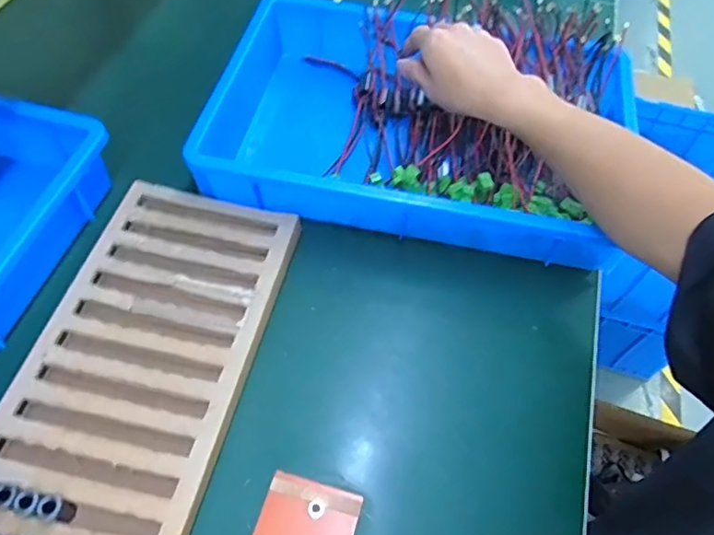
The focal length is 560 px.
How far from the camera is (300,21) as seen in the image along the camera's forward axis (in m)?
0.679

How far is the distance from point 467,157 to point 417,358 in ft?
0.759

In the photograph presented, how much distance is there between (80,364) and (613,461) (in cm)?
91.2

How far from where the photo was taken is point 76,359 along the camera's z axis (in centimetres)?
46.3

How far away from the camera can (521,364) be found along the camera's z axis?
0.509 meters

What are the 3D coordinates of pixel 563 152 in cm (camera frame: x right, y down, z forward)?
(17.7, -9.9, 47.6)

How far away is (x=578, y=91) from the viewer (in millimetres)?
607

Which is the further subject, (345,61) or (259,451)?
(345,61)

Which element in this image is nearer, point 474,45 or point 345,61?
point 474,45

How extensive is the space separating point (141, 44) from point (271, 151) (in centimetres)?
28.1

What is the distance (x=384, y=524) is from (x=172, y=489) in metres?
0.162

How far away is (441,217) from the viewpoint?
52.0cm

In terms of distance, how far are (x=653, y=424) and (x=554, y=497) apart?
0.587 metres

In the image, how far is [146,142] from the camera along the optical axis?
683 mm

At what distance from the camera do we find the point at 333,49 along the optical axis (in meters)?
0.688

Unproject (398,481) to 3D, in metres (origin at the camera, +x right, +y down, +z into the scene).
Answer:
(0.034, 0.173, 0.445)

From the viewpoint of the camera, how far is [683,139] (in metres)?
1.098

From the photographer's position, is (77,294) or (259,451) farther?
(77,294)

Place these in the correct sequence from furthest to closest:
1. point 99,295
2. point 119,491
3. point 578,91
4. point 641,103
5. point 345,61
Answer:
point 641,103
point 345,61
point 578,91
point 99,295
point 119,491

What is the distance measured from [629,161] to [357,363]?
0.939 feet

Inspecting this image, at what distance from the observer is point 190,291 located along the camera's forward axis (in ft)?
1.667

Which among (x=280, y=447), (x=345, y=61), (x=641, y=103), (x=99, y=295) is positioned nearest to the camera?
(x=280, y=447)

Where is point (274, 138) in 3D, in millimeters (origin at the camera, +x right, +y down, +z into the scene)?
(-97, -151, 660)
